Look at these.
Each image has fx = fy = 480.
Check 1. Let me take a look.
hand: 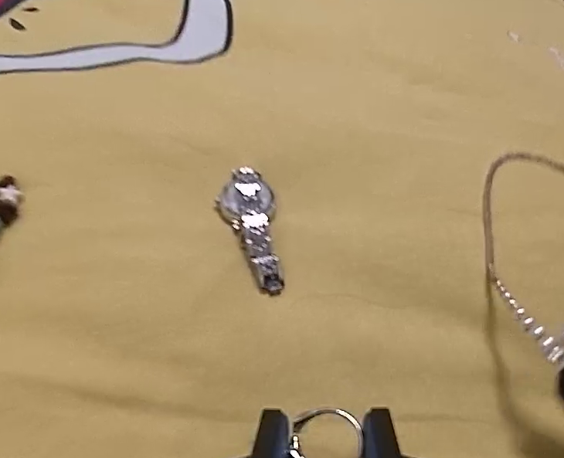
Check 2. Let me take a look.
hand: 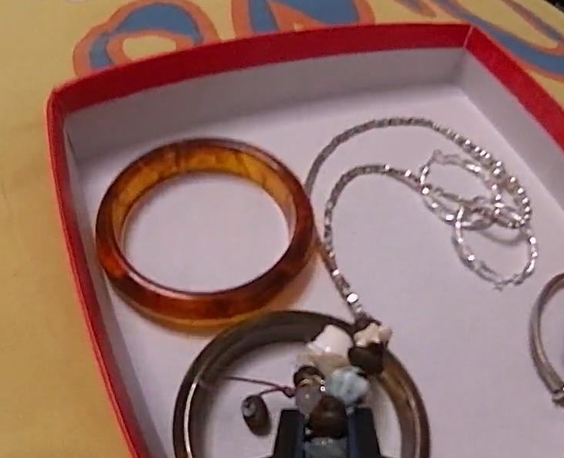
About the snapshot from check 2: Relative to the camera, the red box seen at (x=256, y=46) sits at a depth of 184 millimetres.
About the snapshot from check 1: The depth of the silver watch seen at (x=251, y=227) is 181 millimetres.
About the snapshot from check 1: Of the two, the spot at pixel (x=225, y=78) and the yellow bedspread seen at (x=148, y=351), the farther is the spot at pixel (x=225, y=78).
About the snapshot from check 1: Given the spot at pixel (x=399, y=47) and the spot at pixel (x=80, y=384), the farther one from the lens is the spot at pixel (x=399, y=47).
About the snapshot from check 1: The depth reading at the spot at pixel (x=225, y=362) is 146 millimetres.
